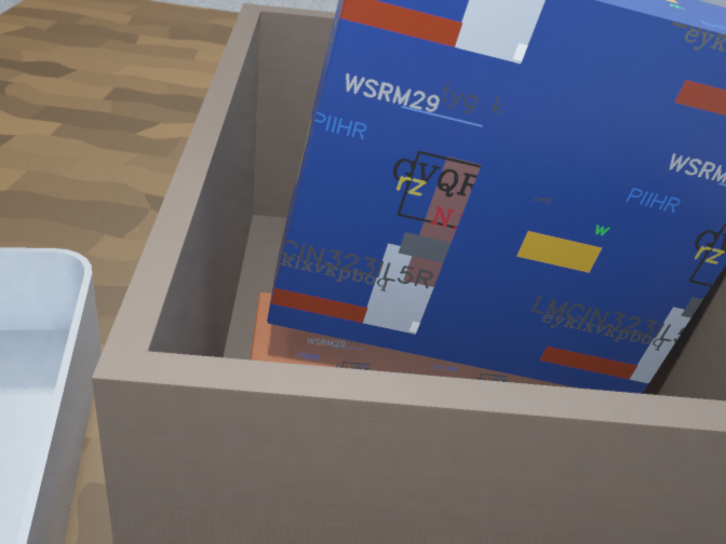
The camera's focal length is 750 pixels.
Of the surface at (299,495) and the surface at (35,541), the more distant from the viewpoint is the surface at (35,541).
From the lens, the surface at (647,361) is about 358 millimeters away.
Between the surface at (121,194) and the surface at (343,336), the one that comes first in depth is the surface at (343,336).
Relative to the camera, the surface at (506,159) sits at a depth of 300 millimeters.
